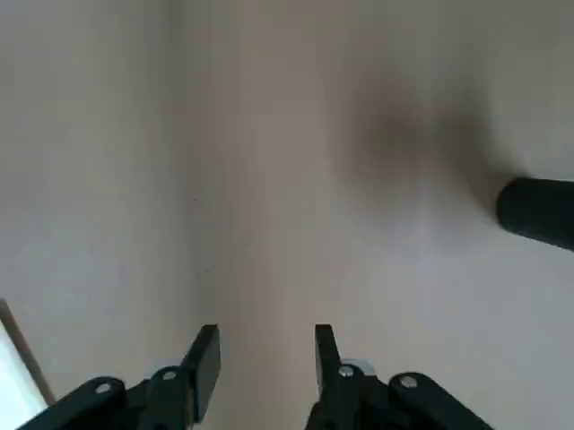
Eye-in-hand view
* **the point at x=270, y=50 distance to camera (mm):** 489
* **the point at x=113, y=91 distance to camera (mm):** 482
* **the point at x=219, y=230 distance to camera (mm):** 529
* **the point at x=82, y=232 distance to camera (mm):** 514
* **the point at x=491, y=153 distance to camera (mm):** 543
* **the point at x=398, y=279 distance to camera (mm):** 569
